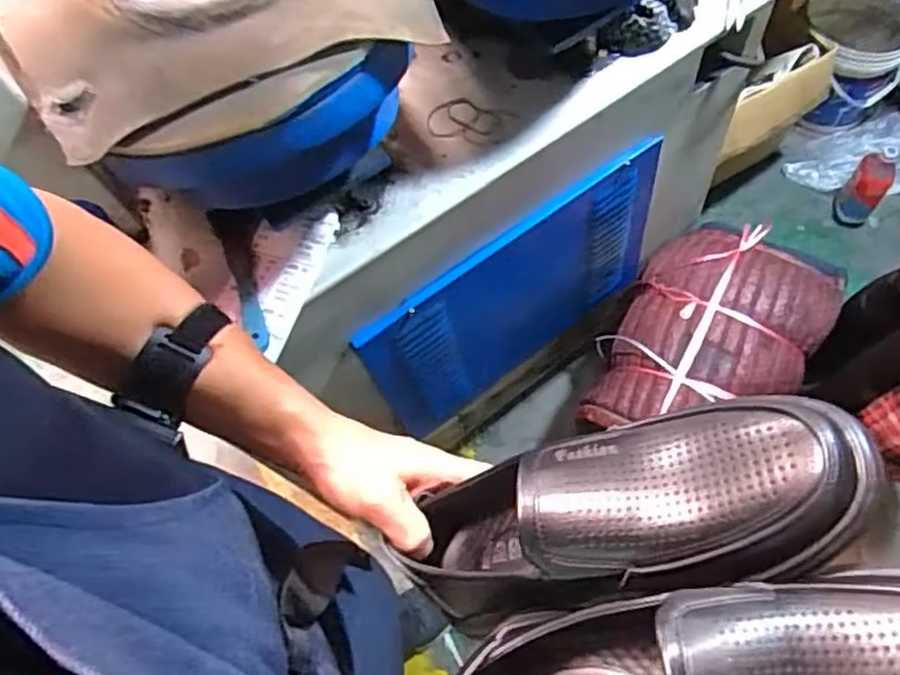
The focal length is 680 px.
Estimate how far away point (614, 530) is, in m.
0.334
